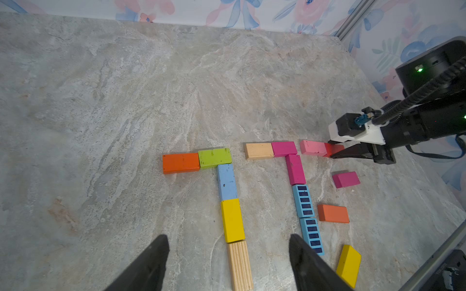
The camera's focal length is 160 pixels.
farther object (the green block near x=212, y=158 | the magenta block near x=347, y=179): the magenta block
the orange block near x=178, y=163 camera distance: 28.2 cm
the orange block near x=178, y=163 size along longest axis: 6.1 cm
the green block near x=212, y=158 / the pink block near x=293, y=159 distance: 17.7 cm
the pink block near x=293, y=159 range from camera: 35.1 cm
